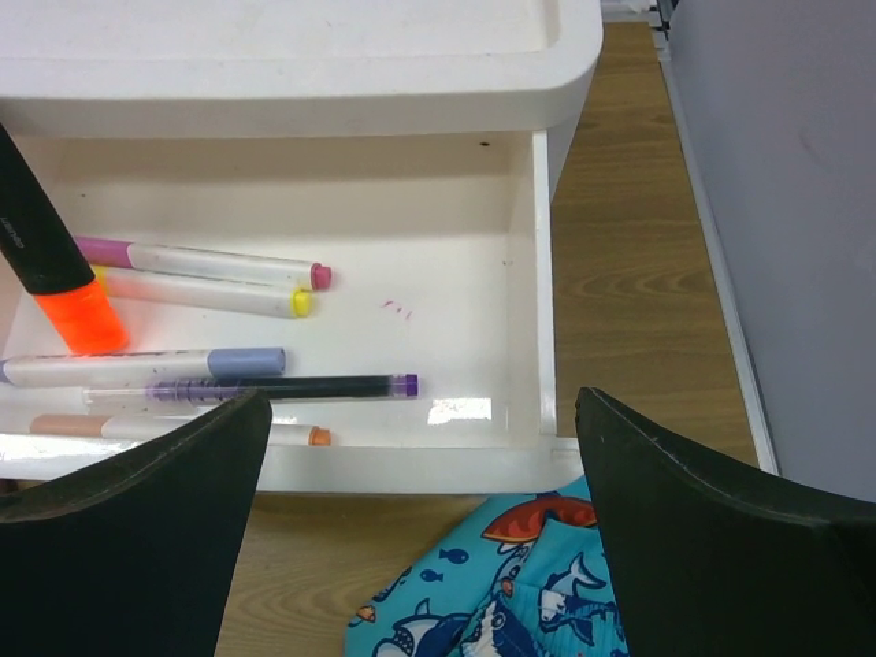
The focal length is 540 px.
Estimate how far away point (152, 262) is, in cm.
24.2
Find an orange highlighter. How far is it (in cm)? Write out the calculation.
Pixel: (37, 245)
Endpoints: (11, 267), (68, 232)
Apparent span = √((68 − 11)² + (267 − 232)²) = 67 px
Physical span ≈ 2.4 cm
Distance from the camera = focal length × physical span ÷ apparent span = 540 × 2.4 ÷ 67 = 19.3 cm
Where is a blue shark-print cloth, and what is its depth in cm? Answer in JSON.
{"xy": [515, 585], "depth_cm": 34.0}
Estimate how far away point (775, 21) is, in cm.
42.3
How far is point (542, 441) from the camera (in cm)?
16.6
